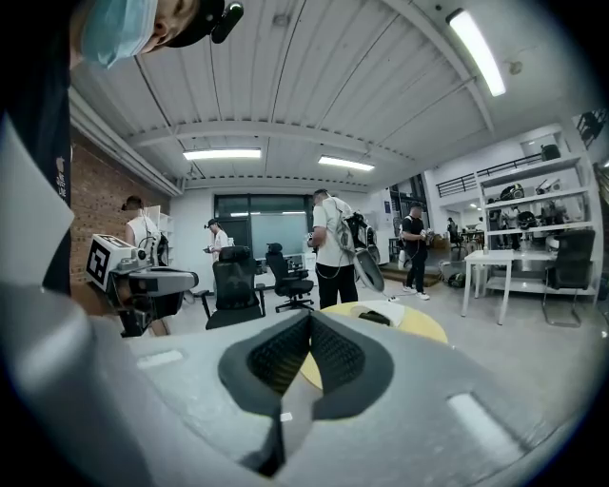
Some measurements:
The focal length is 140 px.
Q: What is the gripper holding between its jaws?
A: Nothing
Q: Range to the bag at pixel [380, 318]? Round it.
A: About 0.5 meters
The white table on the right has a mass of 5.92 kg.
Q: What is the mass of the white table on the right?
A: The white table on the right has a mass of 5.92 kg.
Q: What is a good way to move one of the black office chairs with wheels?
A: Hold it by the backrest and roll it slowly, keeping clear of people and cables.
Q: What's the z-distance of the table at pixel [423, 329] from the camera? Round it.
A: About 0.5 meters
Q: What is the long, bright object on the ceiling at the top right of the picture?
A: A light fixture
